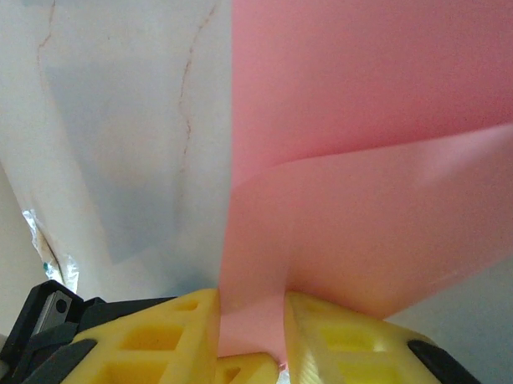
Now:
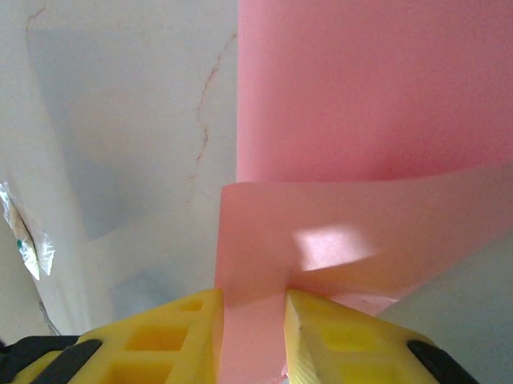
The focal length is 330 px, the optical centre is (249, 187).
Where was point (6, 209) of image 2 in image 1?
[34, 235]
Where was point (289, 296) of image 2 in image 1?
moved
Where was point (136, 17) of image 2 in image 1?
[122, 27]
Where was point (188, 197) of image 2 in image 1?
[181, 192]
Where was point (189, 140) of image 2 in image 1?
[176, 135]
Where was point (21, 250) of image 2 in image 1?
[47, 273]
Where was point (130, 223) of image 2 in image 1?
[136, 229]
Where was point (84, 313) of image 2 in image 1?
hidden
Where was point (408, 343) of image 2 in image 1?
on the gripper
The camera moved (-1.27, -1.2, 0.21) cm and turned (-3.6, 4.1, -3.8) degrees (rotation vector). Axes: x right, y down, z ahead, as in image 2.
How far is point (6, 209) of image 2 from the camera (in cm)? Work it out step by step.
In image 1: (34, 235)
Lens distortion: small
Corrected for the turn = (34, 235) rotated by (3.6, -4.1, 3.8) degrees = (-2, 200)
Parallax in y = 200 - 209 = -9 px, too small to triangulate
Estimated depth: about 48.9 cm
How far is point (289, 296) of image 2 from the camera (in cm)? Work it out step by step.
In image 1: it moved, so can't triangulate
Estimated depth: about 8.5 cm
